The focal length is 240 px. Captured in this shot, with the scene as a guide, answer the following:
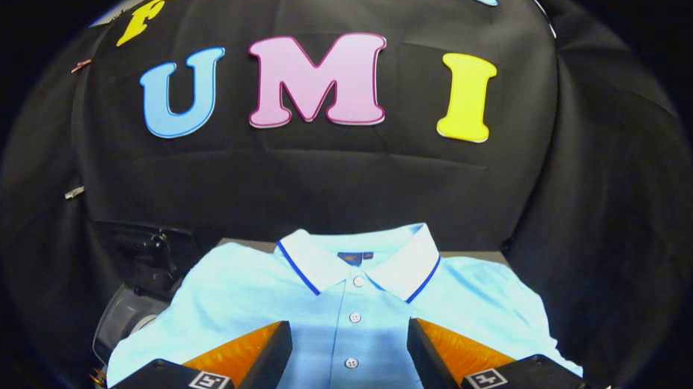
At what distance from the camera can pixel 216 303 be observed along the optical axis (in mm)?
167

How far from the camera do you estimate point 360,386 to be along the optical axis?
106mm

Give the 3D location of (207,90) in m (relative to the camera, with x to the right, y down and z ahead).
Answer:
(-0.381, -0.343, 0.537)

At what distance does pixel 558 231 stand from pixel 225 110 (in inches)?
39.86

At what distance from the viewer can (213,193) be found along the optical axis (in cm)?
65.6

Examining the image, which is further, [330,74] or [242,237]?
[242,237]

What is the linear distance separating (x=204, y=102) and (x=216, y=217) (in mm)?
406

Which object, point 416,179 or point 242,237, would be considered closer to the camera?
point 416,179

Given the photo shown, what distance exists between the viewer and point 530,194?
0.601 metres

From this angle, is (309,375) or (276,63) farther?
(276,63)

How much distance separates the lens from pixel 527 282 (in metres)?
0.584

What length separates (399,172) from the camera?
628mm

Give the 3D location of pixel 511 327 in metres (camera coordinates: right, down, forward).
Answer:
(0.135, 0.118, 0.135)

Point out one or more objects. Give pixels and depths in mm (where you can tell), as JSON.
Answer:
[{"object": "light blue polo shirt", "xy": [346, 294], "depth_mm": 183}, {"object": "grey round washing machine", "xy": [126, 316]}, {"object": "dark table", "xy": [472, 253]}]

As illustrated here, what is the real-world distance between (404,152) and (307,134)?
25.1 centimetres

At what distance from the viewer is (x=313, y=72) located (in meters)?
0.528

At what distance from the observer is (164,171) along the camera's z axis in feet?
2.011

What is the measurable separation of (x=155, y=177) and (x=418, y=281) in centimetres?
82.6
